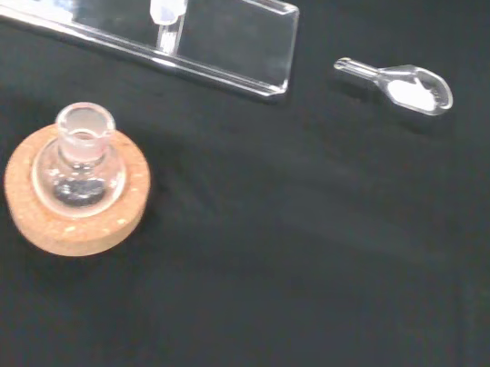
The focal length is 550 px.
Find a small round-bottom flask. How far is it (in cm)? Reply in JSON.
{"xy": [77, 178], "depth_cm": 30.7}
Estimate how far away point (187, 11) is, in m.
0.449
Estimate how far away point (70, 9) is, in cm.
41.3
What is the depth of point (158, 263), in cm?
34.8
